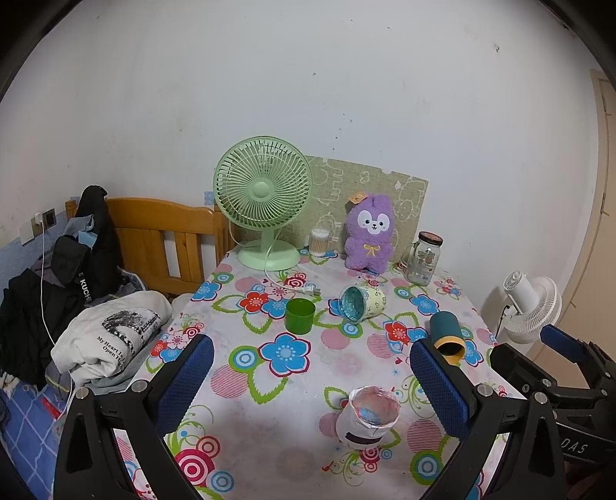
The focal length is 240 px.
Question: If a sideways scanning beam hits the purple plush toy after the green desk fan, is it travelling toward the left or right? Format: JSON
Answer: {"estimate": "right"}

Question: If the photo is flipped horizontally, on which side of the green desk fan would the pale yellow cup at 362,303 appear: right or left? Format: JSON
Answer: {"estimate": "left"}

